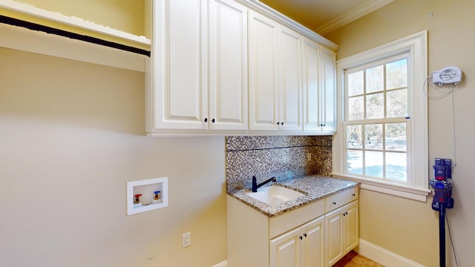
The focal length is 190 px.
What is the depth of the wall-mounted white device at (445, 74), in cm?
152.0
